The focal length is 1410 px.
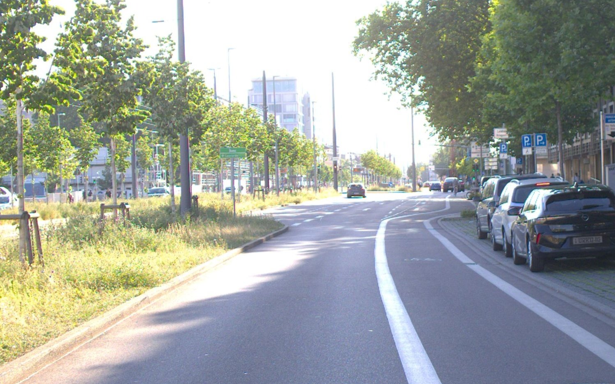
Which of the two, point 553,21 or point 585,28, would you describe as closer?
point 585,28

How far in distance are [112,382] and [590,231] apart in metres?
13.4

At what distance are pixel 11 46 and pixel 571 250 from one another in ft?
31.2

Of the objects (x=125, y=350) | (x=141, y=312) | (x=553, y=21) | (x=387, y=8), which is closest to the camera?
(x=125, y=350)

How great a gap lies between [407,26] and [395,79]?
13.0ft

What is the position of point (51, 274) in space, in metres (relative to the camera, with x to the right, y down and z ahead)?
(-3.99, 1.28, 22.06)

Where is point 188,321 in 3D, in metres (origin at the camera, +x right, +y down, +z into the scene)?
(-1.37, 1.48, 16.26)

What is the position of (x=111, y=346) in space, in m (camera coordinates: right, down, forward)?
(-1.90, 1.49, 13.71)

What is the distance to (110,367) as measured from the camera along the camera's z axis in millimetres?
12242

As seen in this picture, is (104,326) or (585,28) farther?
(585,28)

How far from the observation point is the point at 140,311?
54.4 feet

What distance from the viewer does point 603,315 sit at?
16.5 metres

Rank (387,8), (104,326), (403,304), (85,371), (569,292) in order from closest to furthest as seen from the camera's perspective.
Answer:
(85,371)
(104,326)
(403,304)
(569,292)
(387,8)

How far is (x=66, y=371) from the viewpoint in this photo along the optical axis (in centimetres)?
1199

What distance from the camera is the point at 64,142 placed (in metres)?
79.9

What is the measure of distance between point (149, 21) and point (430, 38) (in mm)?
43785

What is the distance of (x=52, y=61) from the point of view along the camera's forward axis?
21572 millimetres

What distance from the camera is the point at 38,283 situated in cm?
2056

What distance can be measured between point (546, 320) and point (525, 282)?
652 cm

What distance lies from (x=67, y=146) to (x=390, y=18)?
19.6m

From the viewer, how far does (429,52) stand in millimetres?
74444

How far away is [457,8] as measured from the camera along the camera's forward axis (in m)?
73.0

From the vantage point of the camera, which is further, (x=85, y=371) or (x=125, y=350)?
(x=125, y=350)
